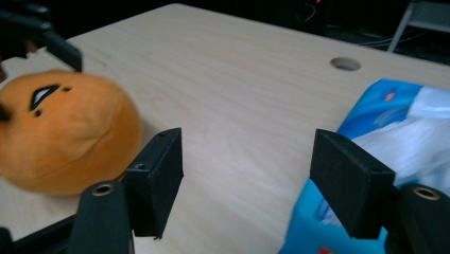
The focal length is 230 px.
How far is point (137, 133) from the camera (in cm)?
21.7
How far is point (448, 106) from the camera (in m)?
0.18
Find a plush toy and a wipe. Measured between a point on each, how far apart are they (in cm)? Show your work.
Plush toy: pixel (70, 124), depth ≈ 17.0 cm
Wipe: pixel (408, 145), depth ≈ 13.7 cm
Gap in the image plane ≈ 22.4 cm
Depth gap = 17.0 - 13.7 = 3.3 cm
Distance = √(gap in the image plane² + depth gap²) = √(22.4² + 3.3²) = 22.6 cm
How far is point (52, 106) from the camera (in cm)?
17.1
